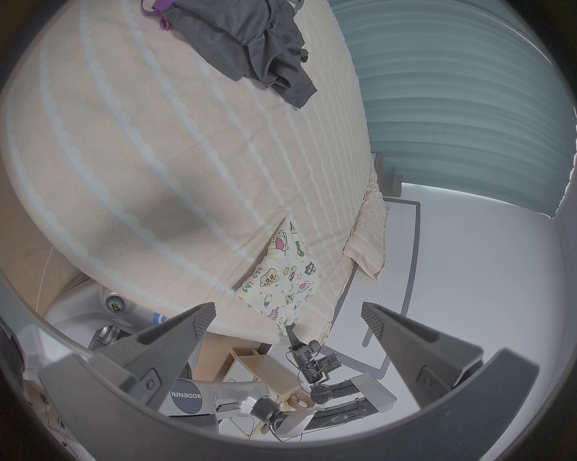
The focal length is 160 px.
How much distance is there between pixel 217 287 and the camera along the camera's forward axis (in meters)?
0.27

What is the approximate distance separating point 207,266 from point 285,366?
3.756ft

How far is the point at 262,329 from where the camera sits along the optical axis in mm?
403

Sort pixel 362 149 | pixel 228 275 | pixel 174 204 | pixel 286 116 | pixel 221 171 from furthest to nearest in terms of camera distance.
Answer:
pixel 362 149, pixel 286 116, pixel 228 275, pixel 221 171, pixel 174 204

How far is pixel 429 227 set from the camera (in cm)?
104.8

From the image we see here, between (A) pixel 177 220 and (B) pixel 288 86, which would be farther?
(B) pixel 288 86

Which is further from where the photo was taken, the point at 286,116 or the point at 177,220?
the point at 286,116

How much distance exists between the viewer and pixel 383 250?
3.466ft

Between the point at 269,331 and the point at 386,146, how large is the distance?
1.79 meters

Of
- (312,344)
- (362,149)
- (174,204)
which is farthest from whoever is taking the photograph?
(362,149)

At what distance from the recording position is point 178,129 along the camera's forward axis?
0.17 m

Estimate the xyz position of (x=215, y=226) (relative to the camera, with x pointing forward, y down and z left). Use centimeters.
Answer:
(24.9, -0.8, 12.3)

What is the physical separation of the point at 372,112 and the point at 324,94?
1037 millimetres

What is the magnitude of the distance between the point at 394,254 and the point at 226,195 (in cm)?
124.7

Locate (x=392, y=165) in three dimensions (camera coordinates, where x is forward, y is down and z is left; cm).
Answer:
(144.0, -72.1, -115.3)

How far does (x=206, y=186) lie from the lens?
0.740 feet

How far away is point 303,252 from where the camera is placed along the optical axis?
0.43m

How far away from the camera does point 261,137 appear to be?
0.29m

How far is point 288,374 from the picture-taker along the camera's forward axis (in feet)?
2.77

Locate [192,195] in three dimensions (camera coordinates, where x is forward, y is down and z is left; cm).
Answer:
(21.0, -5.3, 14.4)

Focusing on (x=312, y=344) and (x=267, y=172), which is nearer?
(x=267, y=172)

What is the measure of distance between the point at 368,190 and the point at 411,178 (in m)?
0.90

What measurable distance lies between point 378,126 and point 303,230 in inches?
55.34
